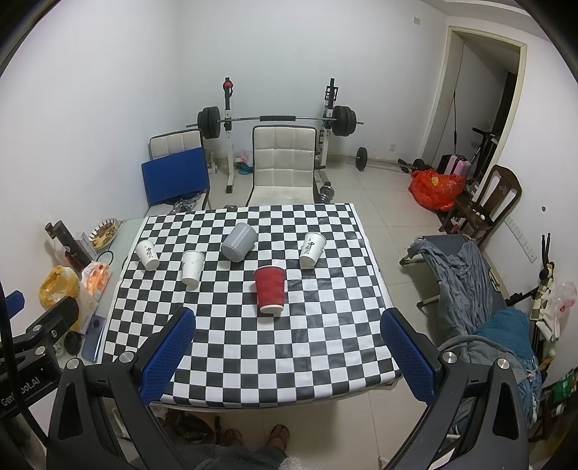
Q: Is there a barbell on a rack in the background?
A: Yes, there is.
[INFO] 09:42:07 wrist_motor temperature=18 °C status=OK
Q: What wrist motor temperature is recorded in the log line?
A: The recorded wrist motor temperature is 18 °C.
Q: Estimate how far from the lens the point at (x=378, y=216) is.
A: 201.5 cm
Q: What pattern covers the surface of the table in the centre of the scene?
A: The table surface has a black-and-white checkered pattern.
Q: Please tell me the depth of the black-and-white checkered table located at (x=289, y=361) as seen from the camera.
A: 48.3 cm
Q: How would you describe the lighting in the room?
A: The room is brightly and fairly evenly lit.
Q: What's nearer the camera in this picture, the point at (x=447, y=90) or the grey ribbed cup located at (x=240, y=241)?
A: The grey ribbed cup located at (x=240, y=241)
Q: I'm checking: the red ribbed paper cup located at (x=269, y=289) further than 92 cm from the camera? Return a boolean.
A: False
